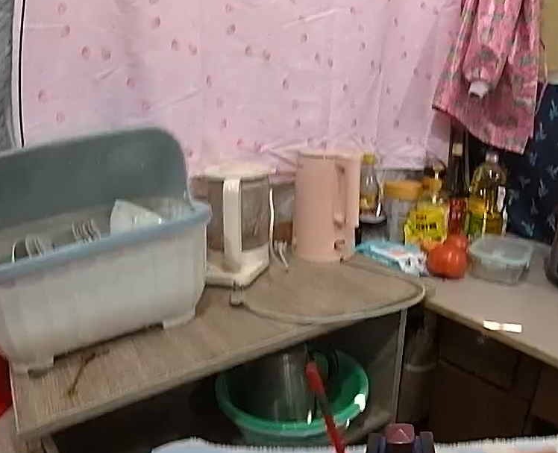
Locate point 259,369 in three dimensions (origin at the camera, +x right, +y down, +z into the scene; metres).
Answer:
(-0.045, 0.287, 0.907)

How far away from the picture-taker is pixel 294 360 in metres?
0.902

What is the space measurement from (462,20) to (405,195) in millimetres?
557

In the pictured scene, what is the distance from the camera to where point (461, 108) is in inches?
47.49

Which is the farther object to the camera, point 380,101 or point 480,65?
point 380,101

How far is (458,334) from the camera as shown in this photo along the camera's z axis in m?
0.977

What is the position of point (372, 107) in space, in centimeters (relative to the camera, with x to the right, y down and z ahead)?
(23.9, -33.2, 121.6)

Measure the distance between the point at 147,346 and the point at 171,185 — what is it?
0.291 m

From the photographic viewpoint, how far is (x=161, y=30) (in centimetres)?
83.4

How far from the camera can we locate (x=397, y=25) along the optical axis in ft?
3.927

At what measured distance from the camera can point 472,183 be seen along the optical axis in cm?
116.1

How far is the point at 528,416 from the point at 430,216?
543mm

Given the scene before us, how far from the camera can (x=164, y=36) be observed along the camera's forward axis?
0.842 metres

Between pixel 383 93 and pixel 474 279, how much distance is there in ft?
1.914

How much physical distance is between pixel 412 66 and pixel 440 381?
2.945 feet

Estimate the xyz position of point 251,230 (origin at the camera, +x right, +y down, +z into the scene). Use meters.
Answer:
(-0.055, 0.008, 0.933)

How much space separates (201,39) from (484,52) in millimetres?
733

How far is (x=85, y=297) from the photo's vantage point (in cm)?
62.7

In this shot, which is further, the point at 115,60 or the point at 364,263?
the point at 364,263

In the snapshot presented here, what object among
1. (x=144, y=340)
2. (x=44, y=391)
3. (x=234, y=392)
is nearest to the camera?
(x=44, y=391)

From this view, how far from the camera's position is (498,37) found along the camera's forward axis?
1.089 m

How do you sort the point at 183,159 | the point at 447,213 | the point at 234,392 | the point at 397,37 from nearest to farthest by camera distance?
the point at 183,159 → the point at 234,392 → the point at 447,213 → the point at 397,37

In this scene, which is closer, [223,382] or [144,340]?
[144,340]
